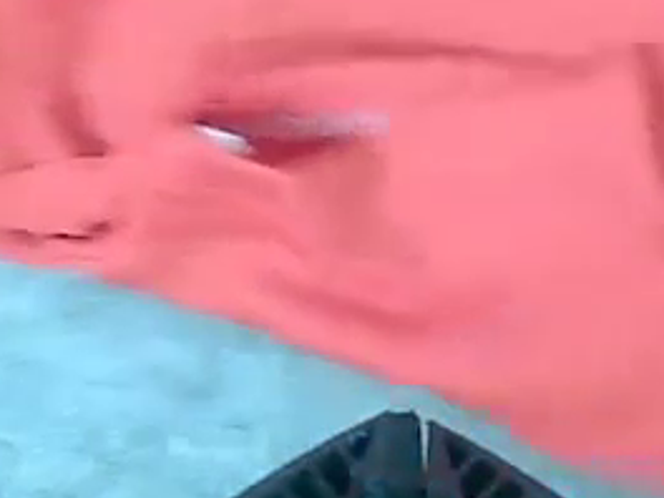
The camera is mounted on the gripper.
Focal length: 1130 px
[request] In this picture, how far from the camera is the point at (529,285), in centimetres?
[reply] 24.4 cm.
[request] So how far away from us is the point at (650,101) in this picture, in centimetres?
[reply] 23.4 cm.
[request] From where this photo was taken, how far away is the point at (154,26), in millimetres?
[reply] 239 mm.
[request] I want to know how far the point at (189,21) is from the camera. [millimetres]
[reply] 238 mm.
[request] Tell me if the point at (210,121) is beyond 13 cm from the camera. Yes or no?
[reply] Yes.
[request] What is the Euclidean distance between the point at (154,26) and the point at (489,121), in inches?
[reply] 2.8 in.
